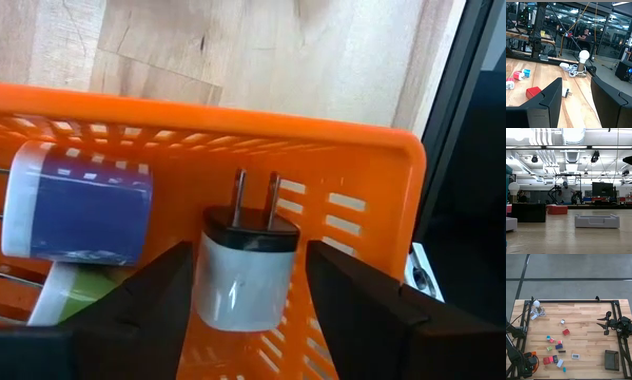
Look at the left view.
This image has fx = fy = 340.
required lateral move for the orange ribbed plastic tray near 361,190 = right
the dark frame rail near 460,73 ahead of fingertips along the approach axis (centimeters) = 6.6
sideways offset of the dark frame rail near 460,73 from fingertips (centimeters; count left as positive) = -9.8
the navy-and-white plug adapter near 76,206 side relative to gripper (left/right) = left
